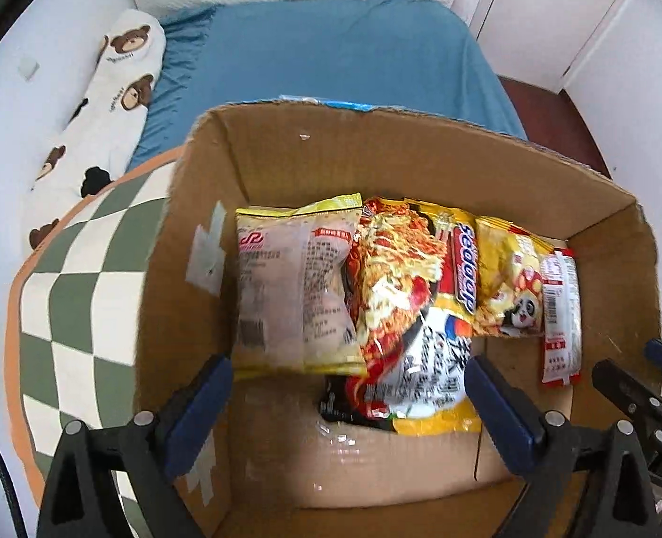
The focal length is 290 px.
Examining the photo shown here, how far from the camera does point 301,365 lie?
14.7 cm

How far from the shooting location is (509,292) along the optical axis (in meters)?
0.17

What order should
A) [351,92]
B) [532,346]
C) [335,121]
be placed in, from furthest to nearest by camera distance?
[351,92] → [532,346] → [335,121]

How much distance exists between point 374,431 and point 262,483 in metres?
0.09

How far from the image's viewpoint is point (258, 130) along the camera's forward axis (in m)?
0.13

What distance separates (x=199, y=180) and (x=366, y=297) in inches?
4.38

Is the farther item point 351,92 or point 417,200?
point 351,92

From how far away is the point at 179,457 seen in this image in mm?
58

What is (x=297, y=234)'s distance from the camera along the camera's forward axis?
0.16m

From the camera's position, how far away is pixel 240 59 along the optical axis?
0.68 meters

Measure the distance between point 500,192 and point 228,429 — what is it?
0.24 meters

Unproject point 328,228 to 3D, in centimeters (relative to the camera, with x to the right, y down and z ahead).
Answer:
(-0.2, -2.4, 16.6)

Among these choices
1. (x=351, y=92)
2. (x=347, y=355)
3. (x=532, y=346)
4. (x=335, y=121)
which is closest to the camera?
(x=335, y=121)

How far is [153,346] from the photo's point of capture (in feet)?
0.32

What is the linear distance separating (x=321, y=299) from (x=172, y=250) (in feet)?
0.28

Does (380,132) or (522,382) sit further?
(522,382)

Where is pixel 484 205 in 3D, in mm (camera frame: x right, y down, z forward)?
(108, -45, 178)

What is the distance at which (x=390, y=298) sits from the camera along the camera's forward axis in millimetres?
163

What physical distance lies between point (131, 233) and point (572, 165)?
333 mm

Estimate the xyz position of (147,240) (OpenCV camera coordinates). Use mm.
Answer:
(-147, -22, 195)

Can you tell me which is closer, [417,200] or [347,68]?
[417,200]

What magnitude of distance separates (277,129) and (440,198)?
0.373 feet

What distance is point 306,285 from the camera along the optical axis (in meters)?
0.15
